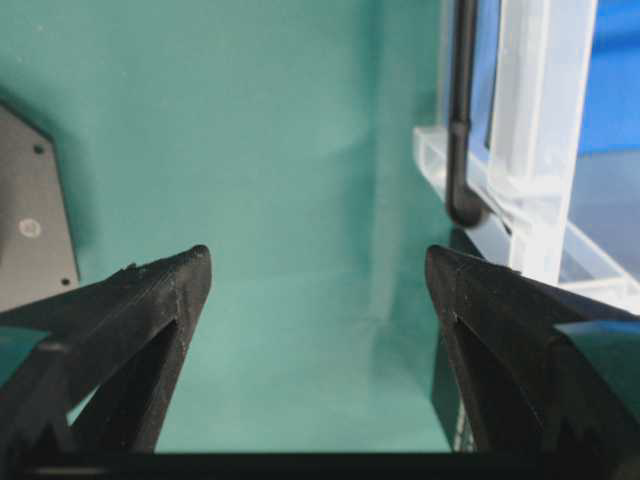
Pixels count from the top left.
How big is the depth gap between the point at (274,398) and the point at (544,211)? Report lengths in meters.
0.223
Tell me the distance from the camera to the point at (461,205). Report lengths in meters.
0.290
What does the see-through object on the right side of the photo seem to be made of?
It seems to be made of clear plastic.
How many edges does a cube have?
Twelve edges
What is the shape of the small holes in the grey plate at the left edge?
The holes are round.
Is the point at (556,133) more remote from the camera than the point at (616,66)? Reply YES or NO.
NO
Depth-wise, which is further back, the spot near (540,129) or the point at (493,277)?
spot near (540,129)
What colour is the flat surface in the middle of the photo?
Green, slightly bluish
